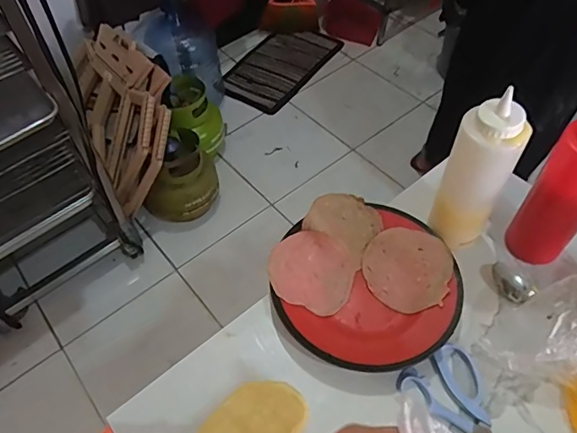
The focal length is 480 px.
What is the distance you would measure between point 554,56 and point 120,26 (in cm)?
137.0

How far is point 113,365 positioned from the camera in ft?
4.539

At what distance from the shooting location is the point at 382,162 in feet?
5.994

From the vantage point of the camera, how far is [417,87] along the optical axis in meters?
2.056

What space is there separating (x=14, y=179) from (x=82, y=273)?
53.0 centimetres

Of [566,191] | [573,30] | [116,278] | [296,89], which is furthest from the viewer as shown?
[296,89]

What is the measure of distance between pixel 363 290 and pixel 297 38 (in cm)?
200.8

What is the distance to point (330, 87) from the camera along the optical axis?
80.90 inches

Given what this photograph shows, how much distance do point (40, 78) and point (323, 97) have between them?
1208 mm

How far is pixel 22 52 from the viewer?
97.6cm

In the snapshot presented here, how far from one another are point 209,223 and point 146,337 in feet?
1.523

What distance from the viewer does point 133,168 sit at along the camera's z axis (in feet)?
4.764

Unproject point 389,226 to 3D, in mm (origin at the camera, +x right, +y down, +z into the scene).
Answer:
(128, 13, 611)

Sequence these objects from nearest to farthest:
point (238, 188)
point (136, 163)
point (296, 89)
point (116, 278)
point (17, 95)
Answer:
point (17, 95) → point (136, 163) → point (116, 278) → point (238, 188) → point (296, 89)

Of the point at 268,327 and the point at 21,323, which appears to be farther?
the point at 21,323

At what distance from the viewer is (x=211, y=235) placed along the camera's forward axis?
65.19 inches

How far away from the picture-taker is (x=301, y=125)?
1.920 metres

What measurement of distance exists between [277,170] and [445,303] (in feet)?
4.411

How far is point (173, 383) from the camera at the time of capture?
524 millimetres

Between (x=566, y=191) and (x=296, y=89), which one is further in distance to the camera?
(x=296, y=89)

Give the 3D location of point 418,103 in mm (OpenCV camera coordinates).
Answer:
(543, -474, 2001)

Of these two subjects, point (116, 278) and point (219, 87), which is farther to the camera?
point (219, 87)

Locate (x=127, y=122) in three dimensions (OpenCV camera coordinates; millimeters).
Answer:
(-501, -291, 1456)
